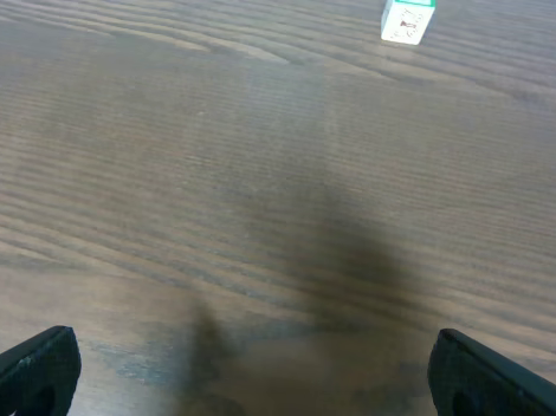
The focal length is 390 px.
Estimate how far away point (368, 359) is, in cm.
17.8
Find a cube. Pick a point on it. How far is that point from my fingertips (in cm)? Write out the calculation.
Where the fingertips would meet: at (247, 348), depth ~ 9.5 cm
Cube: at (402, 21), depth ~ 28.4 cm
Ahead = object depth - fingertip depth = 28.4 - 9.5 = 18.9 cm
Right of the fingertips ~ 11.4 cm
Down from the fingertips ~ -17.6 cm
Distance = sqrt(ahead**2 + right**2 + down**2) = sqrt(18.9**2 + 11.4**2 + (-17.6)**2) = 28.2 cm
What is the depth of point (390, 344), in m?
0.182
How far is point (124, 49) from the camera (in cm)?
28.4
